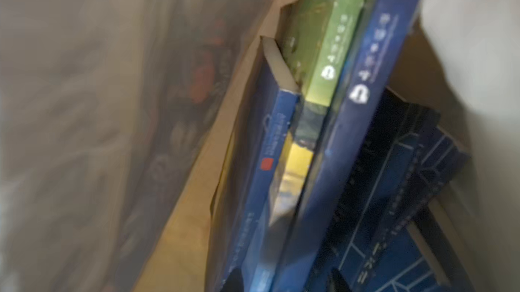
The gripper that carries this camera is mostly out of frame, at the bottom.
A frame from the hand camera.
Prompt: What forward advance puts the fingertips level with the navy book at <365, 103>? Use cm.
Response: 0.7

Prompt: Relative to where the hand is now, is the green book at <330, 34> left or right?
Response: right

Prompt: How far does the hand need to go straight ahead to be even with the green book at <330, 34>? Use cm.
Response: 1.3

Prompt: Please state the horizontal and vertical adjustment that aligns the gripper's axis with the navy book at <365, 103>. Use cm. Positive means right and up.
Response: 2.3, 6.4

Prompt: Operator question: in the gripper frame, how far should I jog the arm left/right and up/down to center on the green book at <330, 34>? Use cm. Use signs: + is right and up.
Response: 1.2, 8.1

